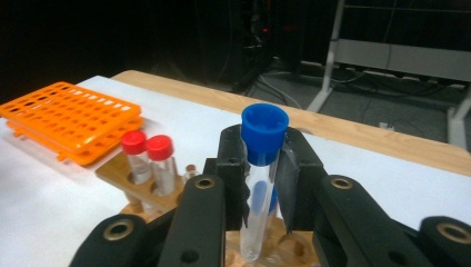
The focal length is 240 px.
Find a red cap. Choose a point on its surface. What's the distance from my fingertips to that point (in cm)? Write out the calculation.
Where the fingertips would meet: at (254, 147), depth ≈ 11.2 cm
Red cap: at (159, 146), depth ≈ 18.6 cm
Ahead = object depth − fingertip depth = 18.6 − 11.2 = 7.4 cm
Right of the fingertips ≈ -6.7 cm
Down from the fingertips ≈ 0.4 cm
Total distance = √(ahead² + right² + down²) = √(7.4² + (-6.7)² + 0.4²) = 10.0 cm
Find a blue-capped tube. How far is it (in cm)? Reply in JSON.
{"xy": [266, 119], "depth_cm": 7.7}
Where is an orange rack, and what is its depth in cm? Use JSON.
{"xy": [73, 119], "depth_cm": 38.4}
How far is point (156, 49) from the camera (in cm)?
165.1
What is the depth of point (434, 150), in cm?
38.0
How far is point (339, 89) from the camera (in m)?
1.777
